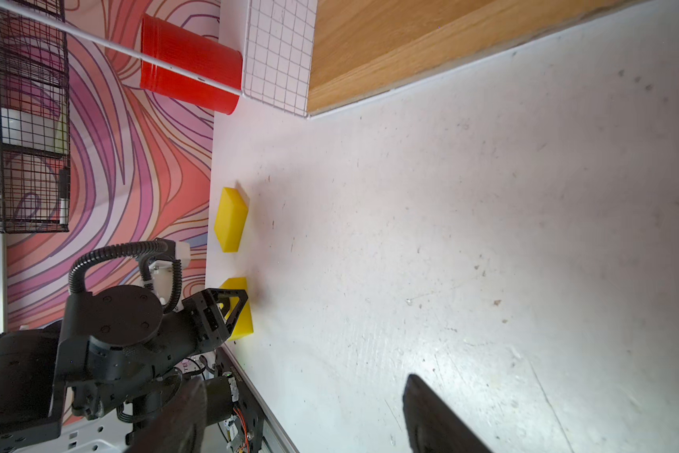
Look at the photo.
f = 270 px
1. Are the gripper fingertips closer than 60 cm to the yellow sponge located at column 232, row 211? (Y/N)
Y
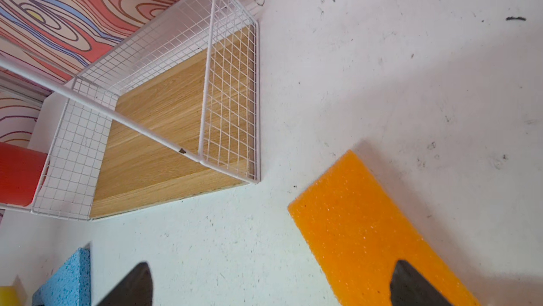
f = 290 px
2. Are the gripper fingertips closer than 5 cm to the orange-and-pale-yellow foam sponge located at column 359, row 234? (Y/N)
N
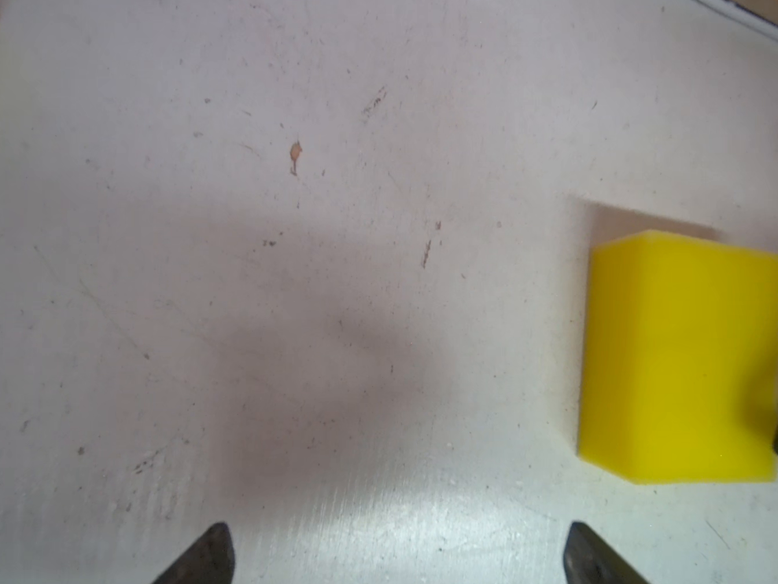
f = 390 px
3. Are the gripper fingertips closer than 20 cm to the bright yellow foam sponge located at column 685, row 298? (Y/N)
Y
